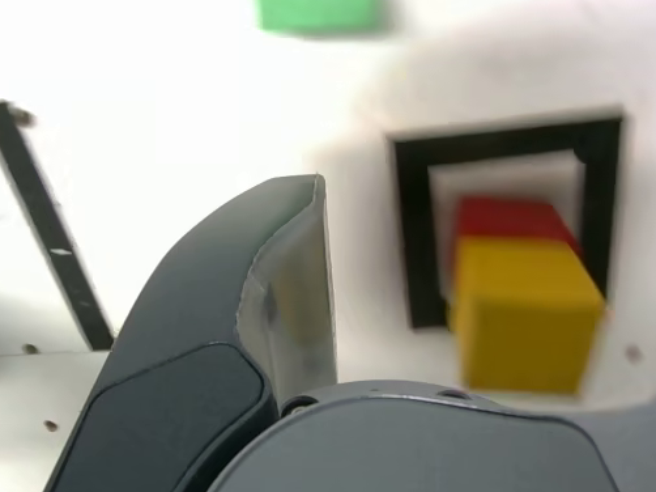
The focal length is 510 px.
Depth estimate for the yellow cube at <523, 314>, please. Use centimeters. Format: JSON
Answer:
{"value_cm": 16.7}
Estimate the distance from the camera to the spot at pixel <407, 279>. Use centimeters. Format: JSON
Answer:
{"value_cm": 25.6}
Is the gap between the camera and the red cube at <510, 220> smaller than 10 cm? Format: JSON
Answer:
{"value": false}
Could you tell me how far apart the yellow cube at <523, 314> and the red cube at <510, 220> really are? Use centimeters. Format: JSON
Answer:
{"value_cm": 5.6}
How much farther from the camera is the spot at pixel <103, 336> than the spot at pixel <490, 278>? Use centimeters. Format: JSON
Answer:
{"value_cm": 12.1}
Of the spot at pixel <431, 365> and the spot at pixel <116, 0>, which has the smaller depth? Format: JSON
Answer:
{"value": "spot at pixel <116, 0>"}
